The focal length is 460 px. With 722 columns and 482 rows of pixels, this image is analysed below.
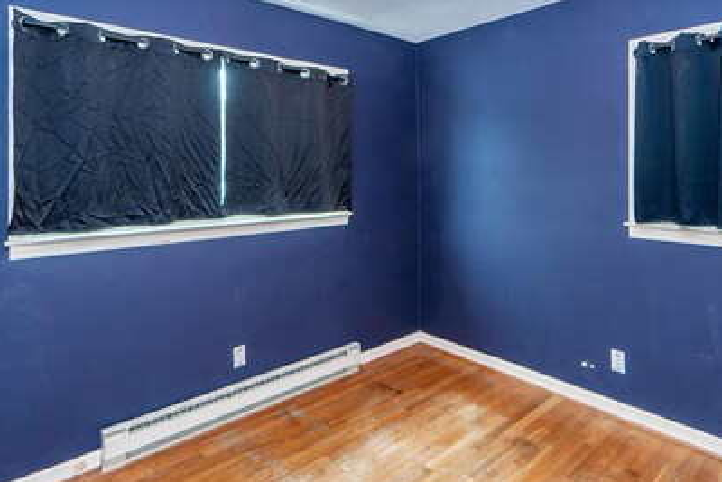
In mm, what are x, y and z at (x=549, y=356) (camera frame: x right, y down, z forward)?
(1244, 743, 2930)

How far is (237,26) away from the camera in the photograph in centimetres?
266

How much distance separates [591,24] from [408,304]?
2381mm

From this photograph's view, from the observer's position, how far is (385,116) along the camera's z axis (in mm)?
3434

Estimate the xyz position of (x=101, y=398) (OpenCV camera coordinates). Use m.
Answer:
(-1.25, 0.75, 2.42)

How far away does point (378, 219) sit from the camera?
348 centimetres

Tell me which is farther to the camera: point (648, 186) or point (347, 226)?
point (347, 226)

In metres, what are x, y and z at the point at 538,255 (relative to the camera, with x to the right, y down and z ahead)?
(1.19, 0.09, 2.92)

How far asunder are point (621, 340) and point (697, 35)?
1671mm

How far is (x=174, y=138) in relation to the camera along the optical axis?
8.12ft

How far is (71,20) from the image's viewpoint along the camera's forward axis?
215 centimetres

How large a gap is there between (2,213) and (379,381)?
2.24 metres

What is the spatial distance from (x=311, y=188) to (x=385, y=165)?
2.37 feet

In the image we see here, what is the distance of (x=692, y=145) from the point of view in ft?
6.98

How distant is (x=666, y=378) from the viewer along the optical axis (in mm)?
2376

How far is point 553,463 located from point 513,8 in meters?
2.66

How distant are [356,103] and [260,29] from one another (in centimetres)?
82

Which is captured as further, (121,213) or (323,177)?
(323,177)

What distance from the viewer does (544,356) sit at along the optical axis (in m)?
2.96

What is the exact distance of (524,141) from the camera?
9.60 feet

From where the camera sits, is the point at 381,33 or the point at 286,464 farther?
the point at 381,33
